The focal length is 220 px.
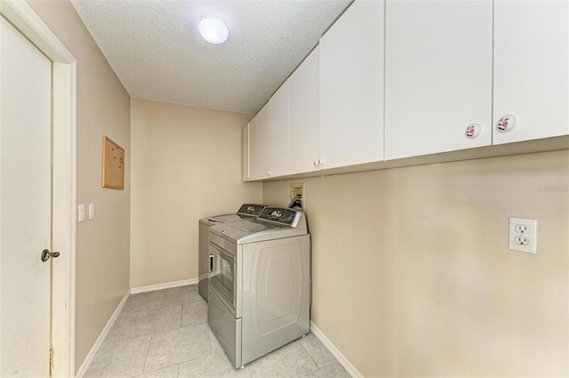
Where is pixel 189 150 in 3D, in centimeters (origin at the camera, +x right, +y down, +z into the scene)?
(-132, -53, 311)

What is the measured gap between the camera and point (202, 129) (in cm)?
316

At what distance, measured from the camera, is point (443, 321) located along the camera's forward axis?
3.51 feet

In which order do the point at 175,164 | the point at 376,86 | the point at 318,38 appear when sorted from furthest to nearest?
1. the point at 175,164
2. the point at 318,38
3. the point at 376,86

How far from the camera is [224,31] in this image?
1.53 m

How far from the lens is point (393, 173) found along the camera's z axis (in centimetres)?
134

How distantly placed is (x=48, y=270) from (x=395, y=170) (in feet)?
7.02

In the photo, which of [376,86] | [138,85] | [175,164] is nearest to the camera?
[376,86]

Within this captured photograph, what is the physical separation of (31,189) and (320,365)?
2.15 metres

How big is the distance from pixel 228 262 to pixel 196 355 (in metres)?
0.76

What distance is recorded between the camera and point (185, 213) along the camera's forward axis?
10.1 feet

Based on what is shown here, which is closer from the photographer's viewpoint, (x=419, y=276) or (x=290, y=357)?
(x=419, y=276)

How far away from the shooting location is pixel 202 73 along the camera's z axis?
221 centimetres

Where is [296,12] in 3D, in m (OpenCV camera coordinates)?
(0.08, -1.14, 1.44)

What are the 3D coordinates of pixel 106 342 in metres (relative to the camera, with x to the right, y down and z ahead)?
(-1.51, 1.30, 1.89)

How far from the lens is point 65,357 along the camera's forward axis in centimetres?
138

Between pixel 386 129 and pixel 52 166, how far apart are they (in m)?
1.90

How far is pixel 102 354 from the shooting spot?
1.76 m

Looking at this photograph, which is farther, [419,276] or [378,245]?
[378,245]

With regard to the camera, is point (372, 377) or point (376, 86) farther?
point (372, 377)

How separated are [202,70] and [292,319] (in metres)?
2.43

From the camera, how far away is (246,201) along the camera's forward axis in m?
3.44

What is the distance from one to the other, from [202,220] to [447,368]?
2.66 m
